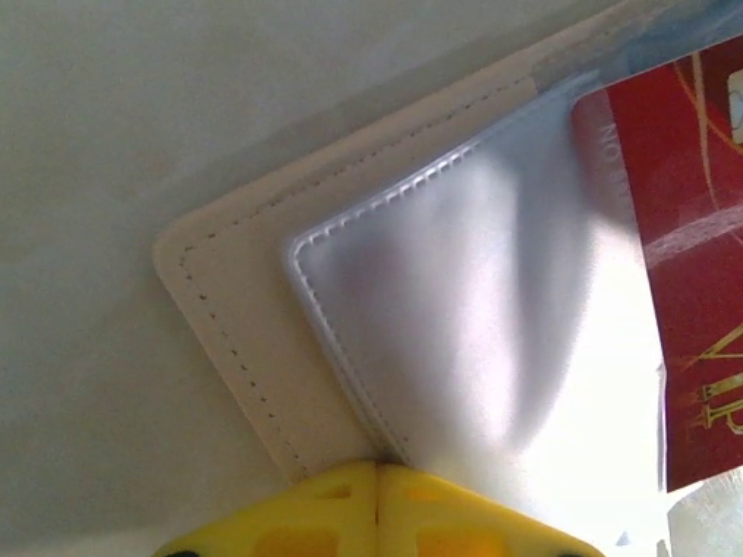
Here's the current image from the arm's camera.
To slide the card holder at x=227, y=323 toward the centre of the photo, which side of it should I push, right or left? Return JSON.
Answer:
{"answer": "left"}
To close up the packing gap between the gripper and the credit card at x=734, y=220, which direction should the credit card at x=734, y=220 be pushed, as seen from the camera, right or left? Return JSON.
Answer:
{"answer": "left"}
